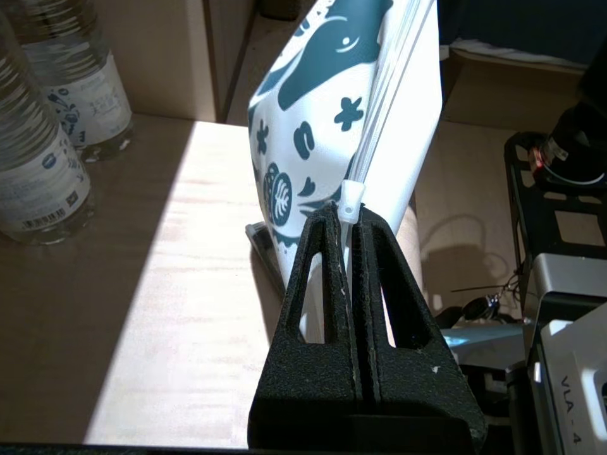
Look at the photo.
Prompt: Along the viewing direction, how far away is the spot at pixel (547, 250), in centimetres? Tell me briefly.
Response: Depth: 48.3 centimetres.

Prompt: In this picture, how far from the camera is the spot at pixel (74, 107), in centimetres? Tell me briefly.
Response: Estimated at 29.4 centimetres.

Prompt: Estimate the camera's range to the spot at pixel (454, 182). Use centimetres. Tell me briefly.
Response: Estimated at 131.9 centimetres.

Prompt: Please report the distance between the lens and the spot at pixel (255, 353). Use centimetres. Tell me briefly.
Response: Looks like 26.4 centimetres.

